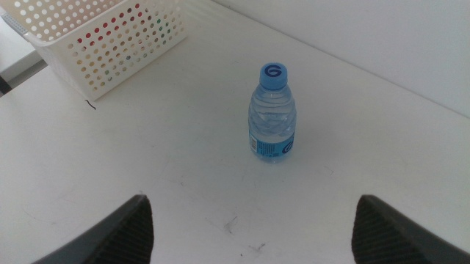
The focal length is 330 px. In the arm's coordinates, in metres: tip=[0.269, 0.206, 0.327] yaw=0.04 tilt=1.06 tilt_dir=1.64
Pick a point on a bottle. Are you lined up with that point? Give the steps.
Bottle: pixel (273, 113)
Where the gripper would land, going straight down: below the picture
Offset right in the picture ≈ 0.034 m
Offset up in the picture ≈ 0.243 m
Picture right, in the arm's axes = (cos(yaw), sin(yaw)) = (cos(0.04), sin(0.04)) = (0.999, 0.040)
Picture up, in the arm's axes = (-sin(yaw), cos(yaw)) = (-0.040, 0.999)
Move = offset right × picture right + offset up × picture up = 0.034 × (0.999, 0.040) + 0.243 × (-0.040, 0.999) = (0.024, 0.244) m
New position = tip + move = (0.269, 0.206) + (0.024, 0.244) = (0.293, 0.450) m
Length of the move = √(0.024² + 0.244²) = 0.245 m
Lined up (within 0.02 m)? 0.245 ≥ 0.02, so no
